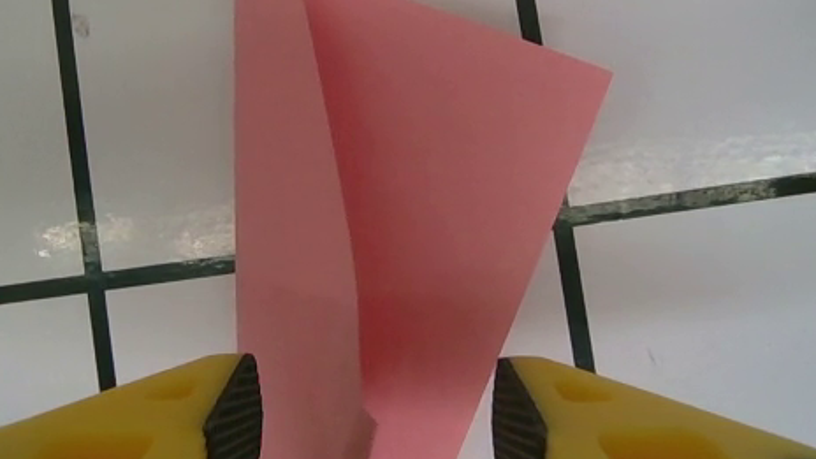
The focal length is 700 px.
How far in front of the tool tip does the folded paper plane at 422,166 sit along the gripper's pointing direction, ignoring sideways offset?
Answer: Around 57 mm to go.
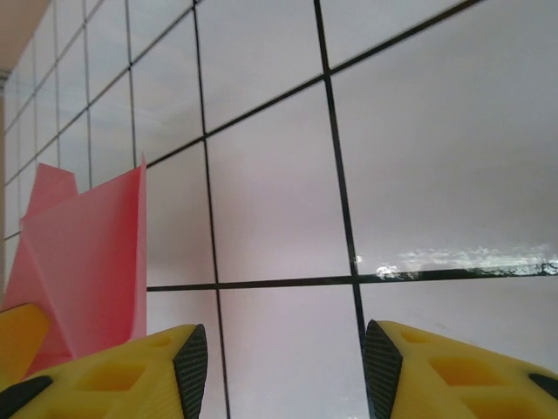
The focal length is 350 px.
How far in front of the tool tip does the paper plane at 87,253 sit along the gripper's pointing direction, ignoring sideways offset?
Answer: Around 76 mm to go.
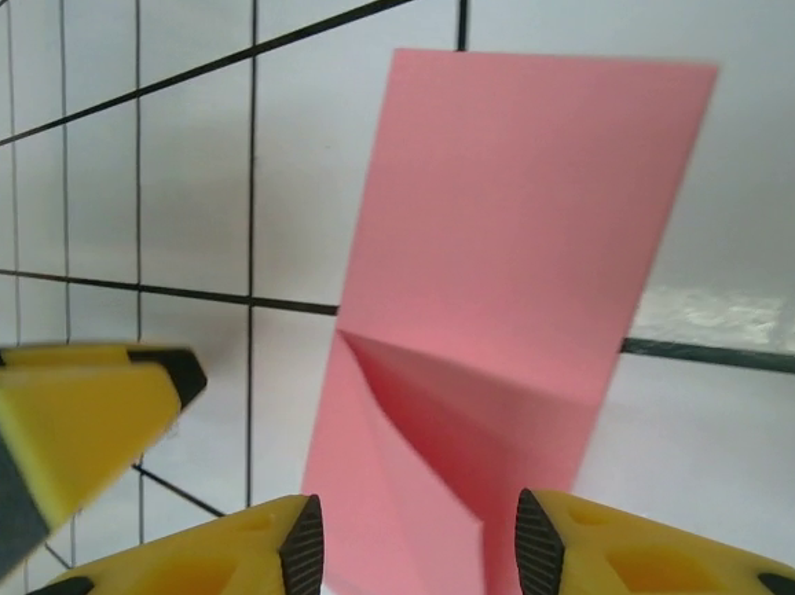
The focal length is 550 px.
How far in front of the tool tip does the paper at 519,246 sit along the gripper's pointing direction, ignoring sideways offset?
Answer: Around 73 mm to go.
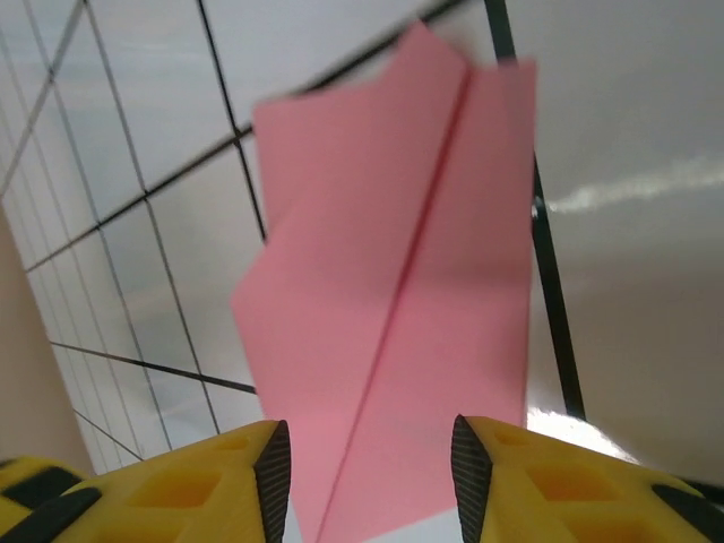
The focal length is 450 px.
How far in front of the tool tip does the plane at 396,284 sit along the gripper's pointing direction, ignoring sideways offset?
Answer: Around 39 mm to go.
